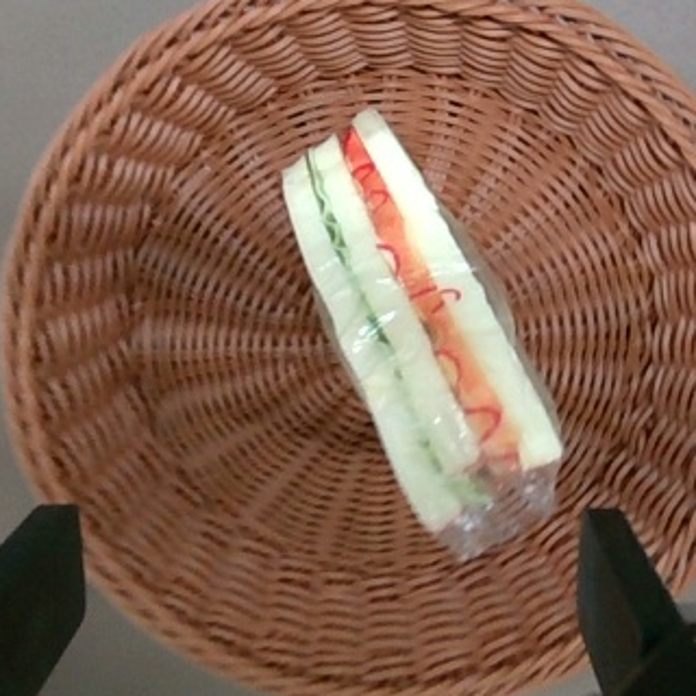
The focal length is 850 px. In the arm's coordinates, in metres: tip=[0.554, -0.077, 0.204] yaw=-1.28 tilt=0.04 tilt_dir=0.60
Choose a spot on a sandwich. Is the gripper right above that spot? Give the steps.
Sandwich: at (416, 333)
Where the gripper would land: (363, 376)
Error right in the image ≈ 0.017 m
Error up in the image ≈ 0.014 m
Image right, in the arm's axes = (cos(yaw), sin(yaw)) = (cos(-1.28), sin(-1.28)) = (0.287, -0.958)
Image up, in the arm's axes = (-sin(yaw), cos(yaw)) = (0.958, 0.287)
Move = error right × image right + error up × image up = 0.017 × (0.287, -0.958) + 0.014 × (0.958, 0.287) = (0.018, -0.012) m
New position = tip + move = (0.554, -0.077) + (0.018, -0.012) = (0.572, -0.089) m
Distance to move = √(0.018² + (-0.012)²) = 0.022 m
Lined up (within 0.02 m)? 0.022 ≥ 0.02, so no
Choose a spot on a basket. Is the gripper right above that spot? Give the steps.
Basket: at (133, 370)
Where the gripper would land: (363, 376)
Error right in the image ≈ -0.103 m
Error up in the image ≈ -0.022 m
Image right, in the arm's axes = (cos(yaw), sin(yaw)) = (cos(-1.28), sin(-1.28)) = (0.287, -0.958)
Image up, in the arm's axes = (-sin(yaw), cos(yaw)) = (0.958, 0.287)
Move = error right × image right + error up × image up = -0.103 × (0.287, -0.958) + (-0.022) × (0.958, 0.287) = (-0.051, 0.092) m
New position = tip + move = (0.554, -0.077) + (-0.051, 0.092) = (0.503, 0.015) m
Distance to move = √((-0.051)² + 0.092²) = 0.105 m
Lined up (within 0.02 m)? 0.105 ≥ 0.02, so no
